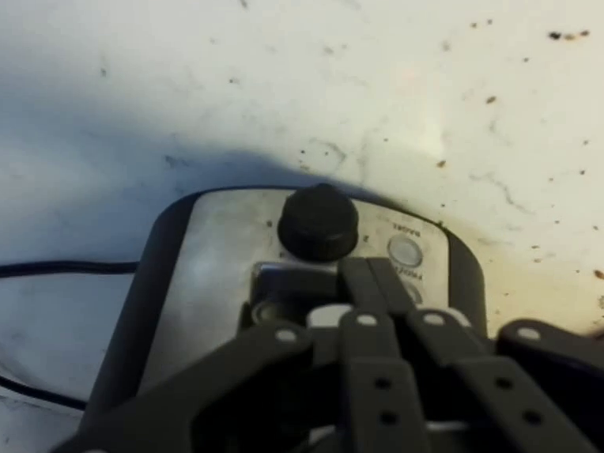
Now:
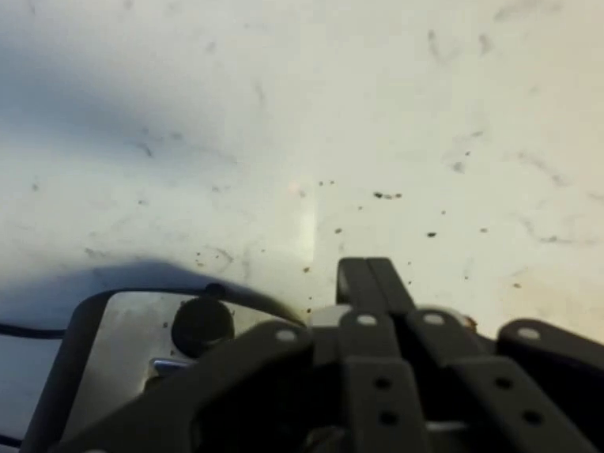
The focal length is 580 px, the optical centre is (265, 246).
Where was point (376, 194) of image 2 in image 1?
[552, 34]
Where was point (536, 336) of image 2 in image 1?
on the gripper
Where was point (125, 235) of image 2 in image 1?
[211, 133]
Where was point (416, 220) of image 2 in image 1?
[603, 72]
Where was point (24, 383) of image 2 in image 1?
[101, 337]
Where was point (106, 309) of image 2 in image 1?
[192, 214]
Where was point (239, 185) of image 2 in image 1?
[359, 40]
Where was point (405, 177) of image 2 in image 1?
[600, 0]
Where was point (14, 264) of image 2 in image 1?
[83, 184]
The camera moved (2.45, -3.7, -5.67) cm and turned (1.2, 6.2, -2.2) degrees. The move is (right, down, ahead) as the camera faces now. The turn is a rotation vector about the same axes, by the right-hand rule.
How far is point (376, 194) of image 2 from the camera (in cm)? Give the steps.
In image 1: (552, 34)
Lens distortion: small
Corrected for the turn = (552, 34) rotated by (-1.2, -6.2, 2.2) degrees = (483, 66)
Disparity in y = 66 − 194 = -128 px
Pixels from centre = 66 − 246 = -180 px
Depth = (focal length × move down − pixels from centre × move ahead) ÷ disparity = (580 × (-3.7) − (-180) × (-5.67)) ÷ (-128) = (-2146 − 1020.6) ÷ (-128) = -3166.6 ÷ (-128) = 24.7 cm
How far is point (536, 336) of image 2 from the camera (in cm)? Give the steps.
In image 1: it moves with the camera, so can't triangulate
Depth ≈ 12.1 cm
